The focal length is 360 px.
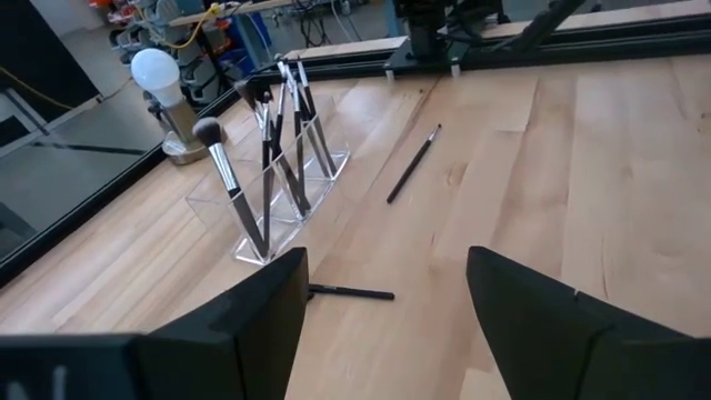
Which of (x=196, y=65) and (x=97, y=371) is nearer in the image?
(x=97, y=371)

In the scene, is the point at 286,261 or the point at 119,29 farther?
the point at 119,29

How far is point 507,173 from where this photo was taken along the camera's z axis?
0.343 metres

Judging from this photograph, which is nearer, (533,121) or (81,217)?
(533,121)

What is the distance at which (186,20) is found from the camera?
2.375 m

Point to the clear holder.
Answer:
[278,206]

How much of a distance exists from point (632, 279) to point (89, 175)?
3.437 m

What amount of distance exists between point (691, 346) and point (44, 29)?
15.785 feet

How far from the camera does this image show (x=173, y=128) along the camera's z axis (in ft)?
1.755

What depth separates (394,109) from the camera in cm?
50.1

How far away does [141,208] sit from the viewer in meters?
0.482

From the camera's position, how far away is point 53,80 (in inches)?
138.33

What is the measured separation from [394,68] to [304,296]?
0.521 metres

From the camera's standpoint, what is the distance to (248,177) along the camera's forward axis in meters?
0.469

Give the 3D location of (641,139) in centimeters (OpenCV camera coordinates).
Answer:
(26.4, -6.0, 33.2)

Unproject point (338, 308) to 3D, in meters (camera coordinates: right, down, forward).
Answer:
(-0.016, 0.082, 0.280)

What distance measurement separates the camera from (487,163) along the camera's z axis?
0.363 meters

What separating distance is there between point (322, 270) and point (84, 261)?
0.311 m
